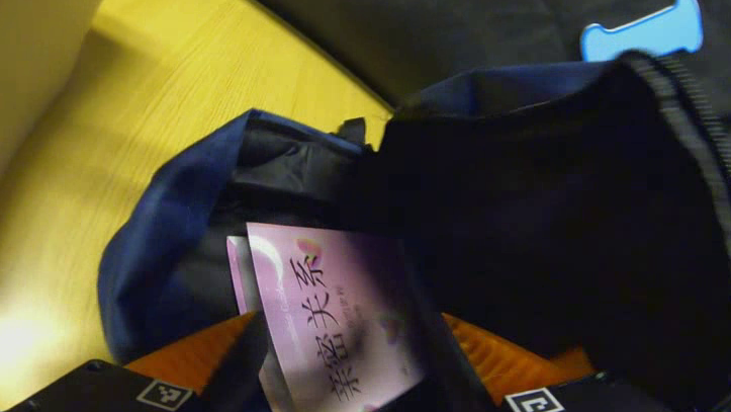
Query: 800 mm — is the point at (391, 102) closer than that to the camera?
Result: Yes.
Query: What's the camera depth reading for the point at (82, 138)? (in millimetres)
Result: Around 159 mm.
Query: What is the distance between the point at (493, 52) and the point at (185, 375), measured point to point? (in millimetres)
Result: Around 463 mm.
Query: Depth estimate for the point at (185, 375), please. (in millimetres)
Result: Around 82 mm.
Query: Checking: how far is the point at (371, 87) from the point at (82, 138)? (in millimetres)
Result: Around 399 mm.
